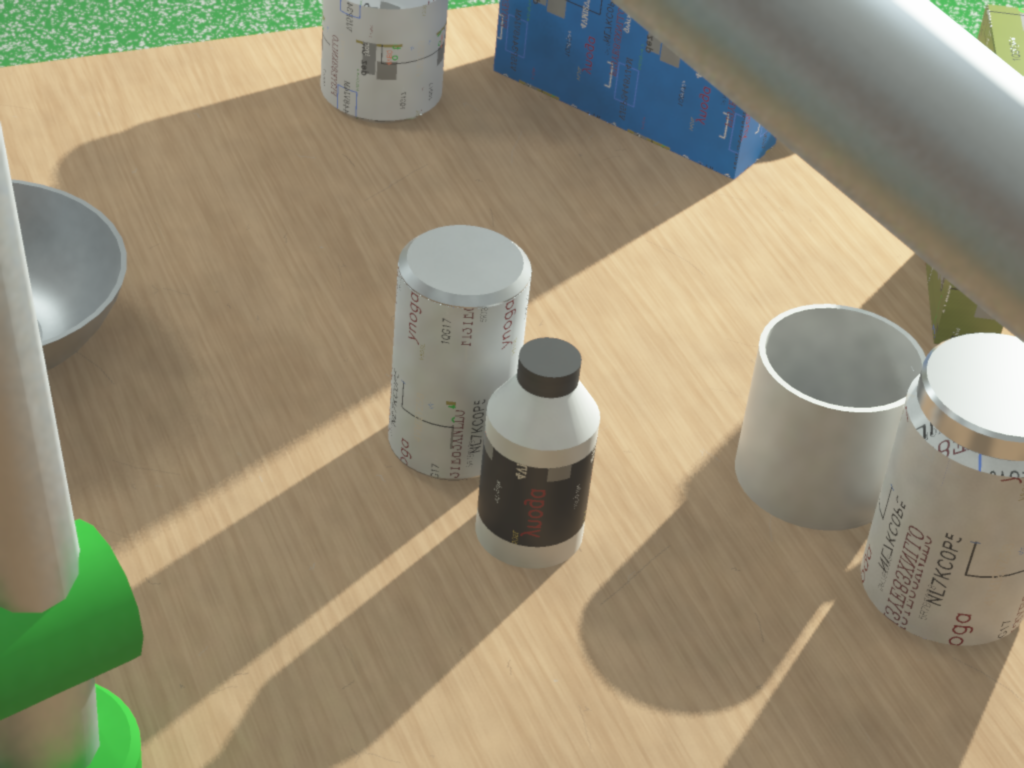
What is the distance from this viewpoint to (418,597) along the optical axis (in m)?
0.993

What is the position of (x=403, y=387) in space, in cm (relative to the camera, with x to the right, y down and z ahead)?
(-5.5, 0.2, 103.1)

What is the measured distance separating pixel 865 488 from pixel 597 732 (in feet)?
0.672

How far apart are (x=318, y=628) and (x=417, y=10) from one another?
1.490 ft

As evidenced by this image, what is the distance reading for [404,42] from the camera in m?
1.272

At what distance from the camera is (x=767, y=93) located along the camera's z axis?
484 millimetres

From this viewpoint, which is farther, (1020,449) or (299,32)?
(299,32)

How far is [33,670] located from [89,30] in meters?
2.300

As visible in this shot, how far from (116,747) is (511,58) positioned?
642 mm

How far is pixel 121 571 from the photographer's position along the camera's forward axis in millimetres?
805

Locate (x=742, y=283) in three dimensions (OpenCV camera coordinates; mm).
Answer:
(138, -60, 1213)

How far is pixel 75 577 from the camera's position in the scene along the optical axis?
31.37 inches

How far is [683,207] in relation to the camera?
1.269 m

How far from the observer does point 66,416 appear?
1.073 metres

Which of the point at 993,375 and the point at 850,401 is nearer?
the point at 993,375

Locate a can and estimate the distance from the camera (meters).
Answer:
(453, 344), 0.996 meters

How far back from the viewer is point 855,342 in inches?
42.40

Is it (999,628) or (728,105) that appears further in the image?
(728,105)
